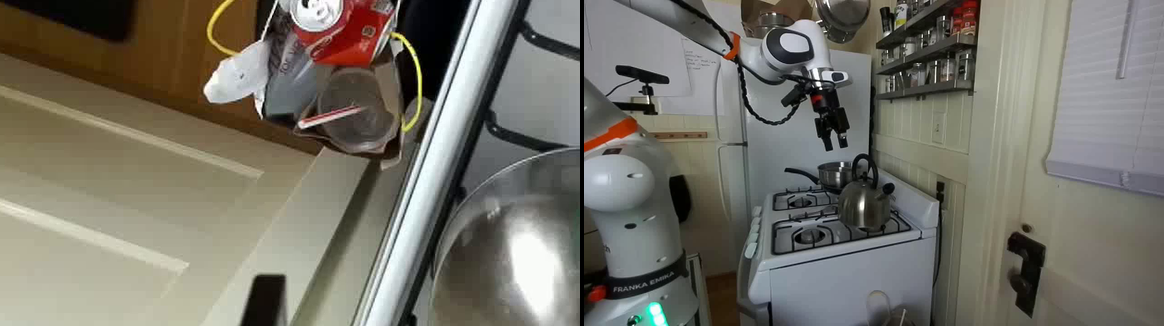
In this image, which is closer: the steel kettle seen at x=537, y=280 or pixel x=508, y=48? the steel kettle seen at x=537, y=280
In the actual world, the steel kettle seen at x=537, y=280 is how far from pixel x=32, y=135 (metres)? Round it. about 1.2 meters
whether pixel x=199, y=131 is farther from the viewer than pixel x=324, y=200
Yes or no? yes
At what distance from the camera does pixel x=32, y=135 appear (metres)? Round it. about 1.3 meters
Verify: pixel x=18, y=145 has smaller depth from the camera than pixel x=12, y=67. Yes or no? yes
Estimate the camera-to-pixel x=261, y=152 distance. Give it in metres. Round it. about 1.5 meters
